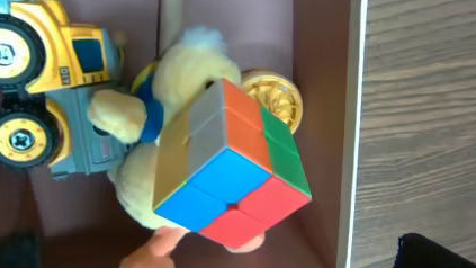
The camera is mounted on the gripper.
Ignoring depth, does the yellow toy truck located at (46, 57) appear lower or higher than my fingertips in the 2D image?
Higher.
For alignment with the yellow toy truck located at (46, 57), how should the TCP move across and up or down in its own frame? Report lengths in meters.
0.08 m to the left, 0.02 m up.
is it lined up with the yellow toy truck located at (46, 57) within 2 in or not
No.
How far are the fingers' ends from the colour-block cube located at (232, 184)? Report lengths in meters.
Roughly 0.05 m.
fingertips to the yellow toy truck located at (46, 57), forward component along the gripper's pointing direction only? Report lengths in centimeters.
Roughly 10 cm.
